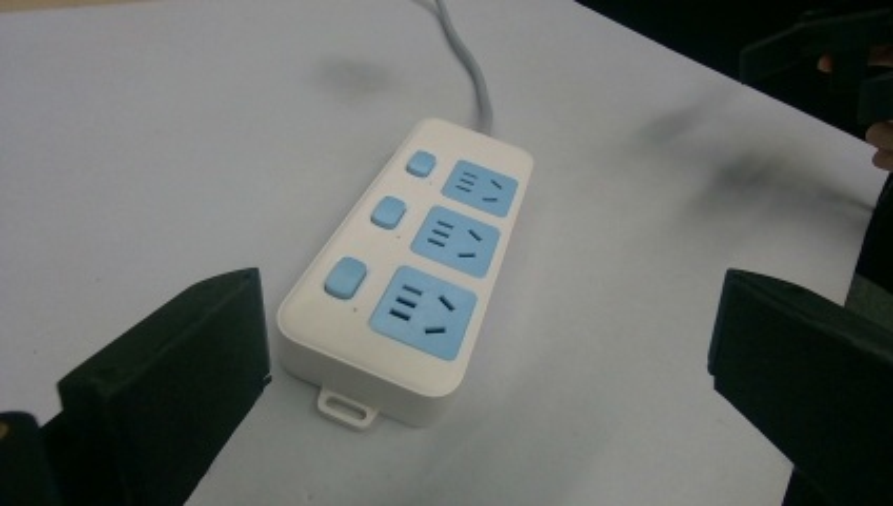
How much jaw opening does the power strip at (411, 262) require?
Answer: Maybe 0.070 meters.
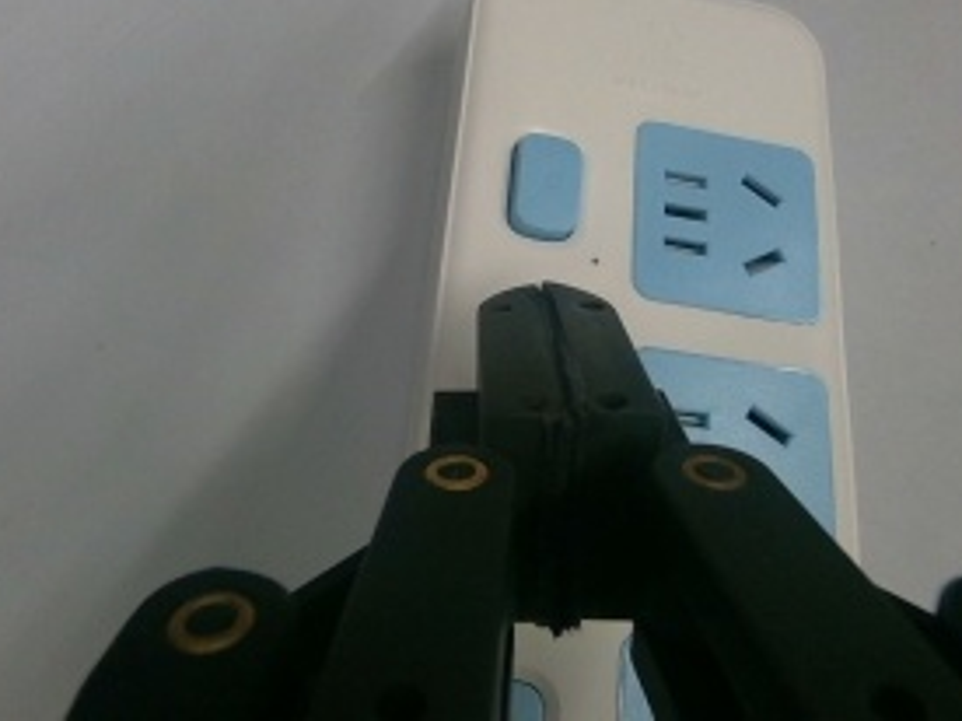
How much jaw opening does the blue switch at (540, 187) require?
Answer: Maybe 0.012 meters.
